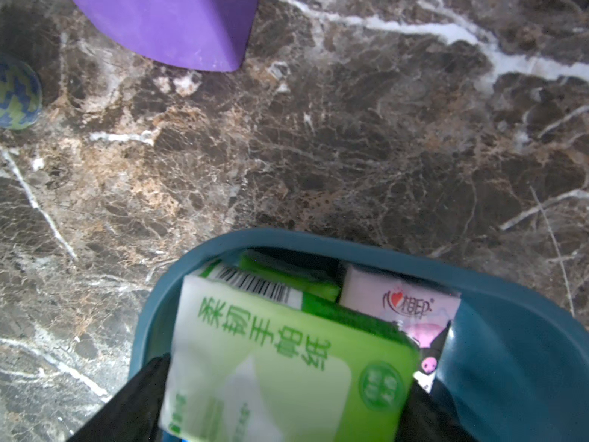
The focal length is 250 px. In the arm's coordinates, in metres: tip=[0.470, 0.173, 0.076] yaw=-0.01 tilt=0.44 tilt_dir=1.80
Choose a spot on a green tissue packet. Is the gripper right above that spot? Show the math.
Green tissue packet: pixel (262, 342)
Where the gripper would land: (269, 367)
Gap right in the picture ≈ 0.001 m
Gap up in the picture ≈ 0.022 m
Picture right, in the arm's axes = (cos(yaw), sin(yaw)) = (cos(-0.01), sin(-0.01)) = (1.000, -0.010)
Picture up, in the arm's axes = (-sin(yaw), cos(yaw)) = (0.010, 1.000)
Move = gap right * picture right + gap up * picture up = 0.001 * (1.000, -0.010) + 0.022 * (0.010, 1.000) = (0.001, 0.022) m
Target = tip + move = (0.470, 0.173) + (0.001, 0.022) = (0.471, 0.195) m
Distance to move = sqrt(0.001^2 + 0.022^2) = 0.022 m
Lined up (within 0.02 m)? 0.022 >= 0.02, so no
